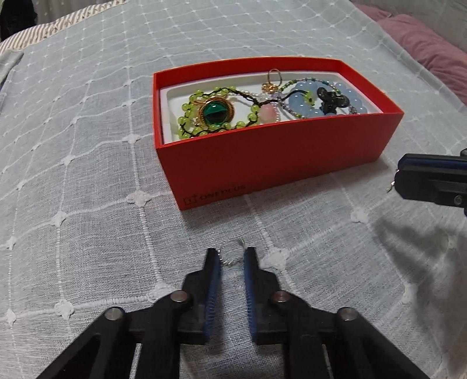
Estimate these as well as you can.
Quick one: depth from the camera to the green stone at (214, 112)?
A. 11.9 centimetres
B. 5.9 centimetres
A. 11.9 centimetres
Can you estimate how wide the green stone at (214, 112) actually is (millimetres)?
15 millimetres
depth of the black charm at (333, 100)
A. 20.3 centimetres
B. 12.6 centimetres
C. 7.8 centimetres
B. 12.6 centimetres
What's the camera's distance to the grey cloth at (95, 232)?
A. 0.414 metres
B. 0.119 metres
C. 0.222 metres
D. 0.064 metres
B. 0.119 metres
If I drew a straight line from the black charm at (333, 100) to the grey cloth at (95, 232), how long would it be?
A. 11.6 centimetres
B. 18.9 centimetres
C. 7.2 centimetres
B. 18.9 centimetres
